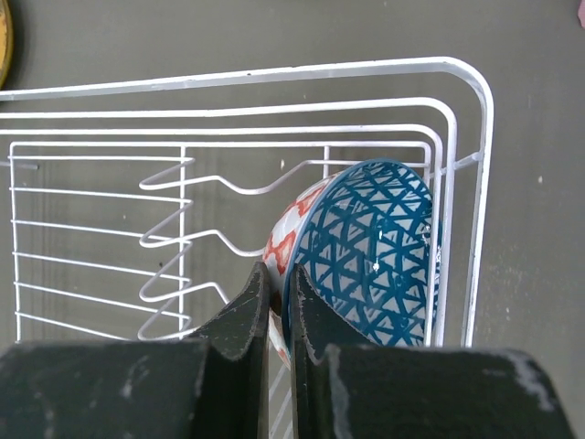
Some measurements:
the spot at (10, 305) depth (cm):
36.9
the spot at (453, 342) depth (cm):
23.7
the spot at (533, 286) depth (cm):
22.1
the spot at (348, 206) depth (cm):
18.6
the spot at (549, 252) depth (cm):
21.7
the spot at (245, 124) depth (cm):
27.6
